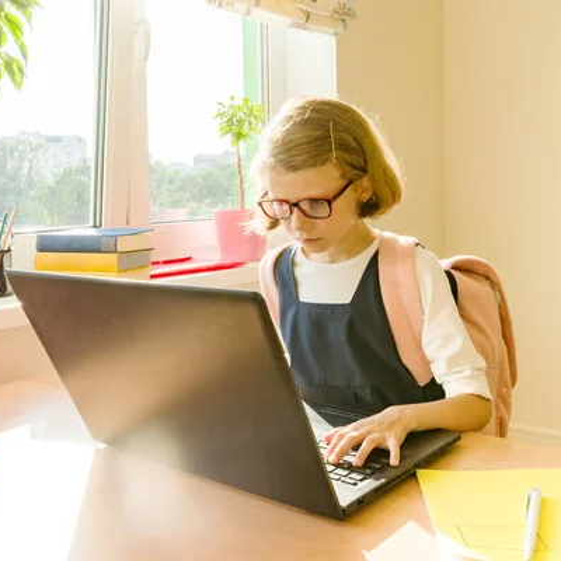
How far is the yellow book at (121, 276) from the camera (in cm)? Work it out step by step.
Opposite edges: (49, 272), (150, 271)
Actual span ~ 21.2 cm
Apparent span = sqrt((150 - 49)**2 + (272 - 271)**2) = 101 px
Focal length ~ 770 px
Depth = focal length * actual span / apparent span = 770 * 21.2 / 101 = 161.6 cm
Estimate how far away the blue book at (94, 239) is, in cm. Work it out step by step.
Opposite edges: (36, 240), (152, 240)
Actual span ~ 24.4 cm
Apparent span = 152 - 36 = 116 px
Depth = focal length * actual span / apparent span = 770 * 24.4 / 116 = 162.0 cm
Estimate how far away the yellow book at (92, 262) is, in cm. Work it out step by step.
Opposite edges: (33, 263), (151, 261)
Actual span ~ 24.7 cm
Apparent span = sqrt((151 - 33)**2 + (263 - 261)**2) = 118 px
Depth = focal length * actual span / apparent span = 770 * 24.7 / 118 = 161.2 cm
